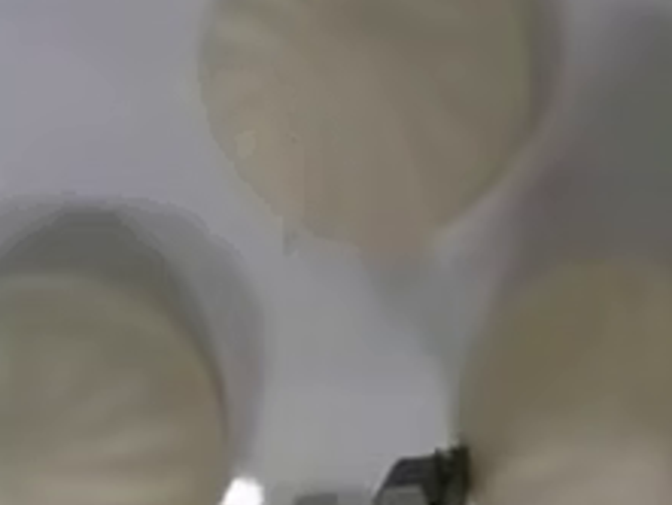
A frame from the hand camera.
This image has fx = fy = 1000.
- Which one is less deep in the scene, the baozi at (615, 412) or the spot at (214, 476)?
= baozi at (615, 412)
- How far off is the spot at (594, 305) from whoever took this picture, in inches? Leave out the unit.
= 9.0
- How far away from the viewer does the spot at (65, 10) sit, in inches? Leave out the unit.
= 10.3
- Under 20 inches from the camera, the spot at (171, 330)?
= Yes
